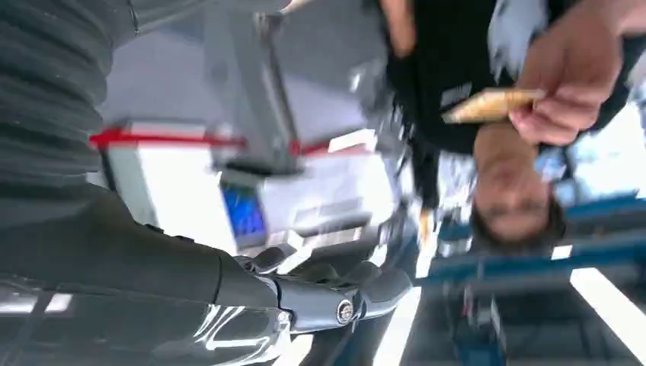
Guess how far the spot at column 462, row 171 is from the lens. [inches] 79.3
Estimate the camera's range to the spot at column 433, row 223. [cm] 197.3
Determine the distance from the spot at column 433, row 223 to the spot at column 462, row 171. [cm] 36.9
